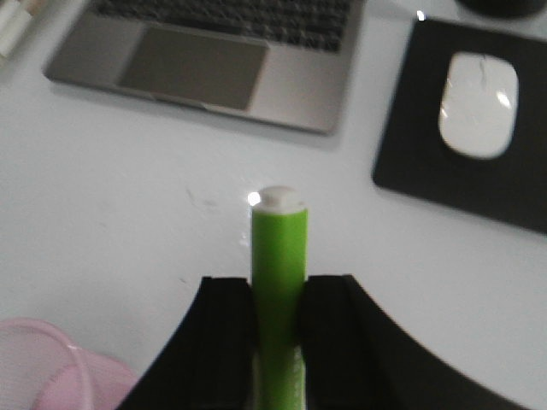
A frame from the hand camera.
Query: i need the depth for point [26, 336]
Give it in centimeters.
Result: 23.4 centimeters
Query: what is distance between point [331, 105] and point [304, 358]
Give it in centimeters.
Result: 33.0 centimeters
Query: From where this photo was taken, how far away is point [331, 105], in centimeters?
Result: 39.3 centimeters
Query: Camera distance of point [523, 143], in centimeters?
Result: 37.0 centimeters
Query: Point [489, 358] and point [26, 336]: distance, in centimeters?
Result: 29.1 centimeters
Query: Which has the larger distance to the camera, point [155, 183] or point [304, 358]?
Result: Point [155, 183]
